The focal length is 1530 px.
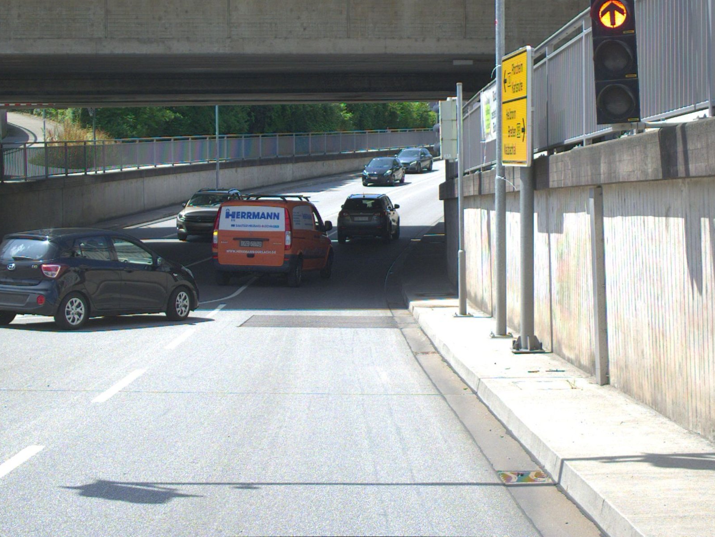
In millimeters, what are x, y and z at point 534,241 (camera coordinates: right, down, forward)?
(2255, -342, 19486)

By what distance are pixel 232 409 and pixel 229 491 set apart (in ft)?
13.9

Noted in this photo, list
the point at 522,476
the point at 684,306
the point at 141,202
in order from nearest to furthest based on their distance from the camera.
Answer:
1. the point at 522,476
2. the point at 684,306
3. the point at 141,202

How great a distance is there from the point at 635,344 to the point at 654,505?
501cm

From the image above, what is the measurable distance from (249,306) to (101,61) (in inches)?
358

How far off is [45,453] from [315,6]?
2225 centimetres

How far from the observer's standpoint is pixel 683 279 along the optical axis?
10822mm

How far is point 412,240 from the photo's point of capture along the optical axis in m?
50.7

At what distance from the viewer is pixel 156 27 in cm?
3120

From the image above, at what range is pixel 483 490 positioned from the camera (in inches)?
364

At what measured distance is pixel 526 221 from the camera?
796 inches

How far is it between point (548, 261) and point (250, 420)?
258 inches

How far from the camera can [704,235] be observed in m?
10.3

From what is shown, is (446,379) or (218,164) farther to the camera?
(218,164)

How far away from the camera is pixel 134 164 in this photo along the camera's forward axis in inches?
2474

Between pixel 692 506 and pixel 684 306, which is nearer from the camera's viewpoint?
pixel 692 506

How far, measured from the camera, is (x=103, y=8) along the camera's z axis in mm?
30983

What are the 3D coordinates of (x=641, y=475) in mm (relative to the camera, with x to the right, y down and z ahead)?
(1646, 1193, 8897)

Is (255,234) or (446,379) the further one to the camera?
(255,234)

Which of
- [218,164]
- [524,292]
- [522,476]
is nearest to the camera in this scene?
[522,476]

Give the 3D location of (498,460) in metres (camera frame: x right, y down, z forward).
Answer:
(0.97, 1.31, 10.59)

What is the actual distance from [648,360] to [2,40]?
21.2 metres

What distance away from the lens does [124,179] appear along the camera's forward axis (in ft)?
200
